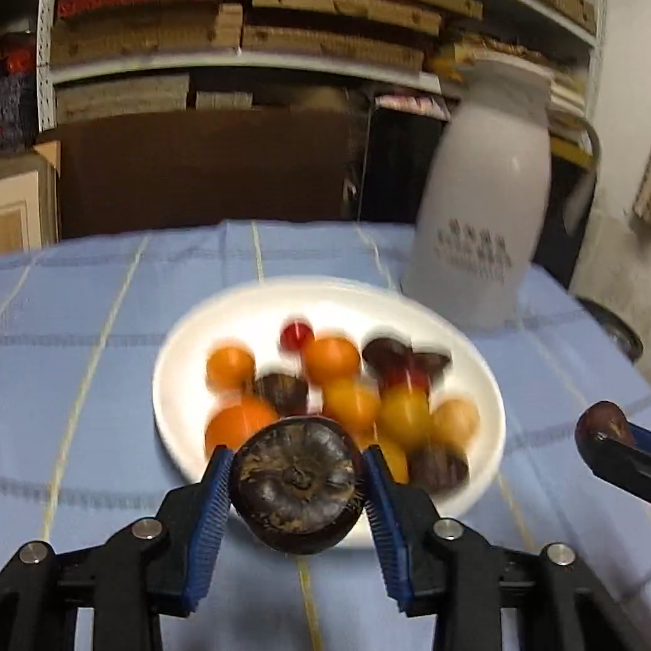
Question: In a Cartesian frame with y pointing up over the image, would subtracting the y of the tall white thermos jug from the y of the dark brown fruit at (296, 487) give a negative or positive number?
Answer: negative

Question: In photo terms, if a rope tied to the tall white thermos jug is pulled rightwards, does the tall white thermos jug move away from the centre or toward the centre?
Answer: away from the centre

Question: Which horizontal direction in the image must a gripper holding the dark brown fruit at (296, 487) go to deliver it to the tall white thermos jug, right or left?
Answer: right

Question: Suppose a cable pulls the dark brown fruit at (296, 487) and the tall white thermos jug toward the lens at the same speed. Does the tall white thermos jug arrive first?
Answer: no

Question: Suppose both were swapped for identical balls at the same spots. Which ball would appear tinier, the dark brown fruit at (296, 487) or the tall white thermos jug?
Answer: the tall white thermos jug

